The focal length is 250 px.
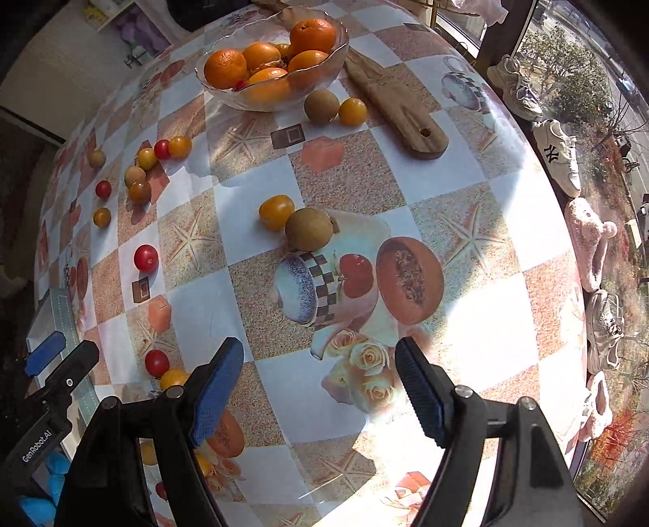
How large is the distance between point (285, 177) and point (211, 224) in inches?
2.54

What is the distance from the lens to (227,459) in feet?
0.505

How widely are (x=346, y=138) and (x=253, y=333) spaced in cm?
15.1

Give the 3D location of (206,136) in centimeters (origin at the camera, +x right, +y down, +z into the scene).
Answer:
(-10.0, -12.6, 18.2)

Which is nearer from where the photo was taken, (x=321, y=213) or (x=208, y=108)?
(x=321, y=213)

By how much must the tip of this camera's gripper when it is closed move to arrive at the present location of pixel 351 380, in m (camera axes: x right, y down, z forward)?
(0.019, 0.028, 0.016)

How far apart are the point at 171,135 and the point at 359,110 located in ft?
0.612

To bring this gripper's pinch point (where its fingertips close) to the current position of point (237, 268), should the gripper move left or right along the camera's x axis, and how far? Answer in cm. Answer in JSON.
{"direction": "left", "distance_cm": 5.6}

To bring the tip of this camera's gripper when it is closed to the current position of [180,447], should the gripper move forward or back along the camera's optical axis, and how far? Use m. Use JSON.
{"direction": "back", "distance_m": 0.082}

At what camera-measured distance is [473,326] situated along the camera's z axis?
133mm

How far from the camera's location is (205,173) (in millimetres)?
177

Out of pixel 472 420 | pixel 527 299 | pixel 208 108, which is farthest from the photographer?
pixel 208 108

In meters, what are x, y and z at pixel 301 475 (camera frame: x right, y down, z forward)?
(-0.013, 0.149, 0.144)

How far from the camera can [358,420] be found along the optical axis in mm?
142

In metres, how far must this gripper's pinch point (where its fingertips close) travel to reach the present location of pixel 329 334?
0.022

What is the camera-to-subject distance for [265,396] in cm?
15.4

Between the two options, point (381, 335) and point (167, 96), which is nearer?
point (381, 335)

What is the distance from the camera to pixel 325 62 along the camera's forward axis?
11.8cm

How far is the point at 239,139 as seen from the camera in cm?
17.5

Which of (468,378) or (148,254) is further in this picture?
(148,254)

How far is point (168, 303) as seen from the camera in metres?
0.173

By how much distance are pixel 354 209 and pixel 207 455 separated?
228mm

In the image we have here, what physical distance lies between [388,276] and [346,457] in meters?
0.128

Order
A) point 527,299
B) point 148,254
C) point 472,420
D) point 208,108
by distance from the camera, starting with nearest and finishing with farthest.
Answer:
1. point 472,420
2. point 527,299
3. point 148,254
4. point 208,108

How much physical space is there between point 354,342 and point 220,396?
0.089m

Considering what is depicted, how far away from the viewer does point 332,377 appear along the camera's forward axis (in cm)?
14.7

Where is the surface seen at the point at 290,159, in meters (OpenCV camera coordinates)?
(-0.020, -0.085, 0.166)
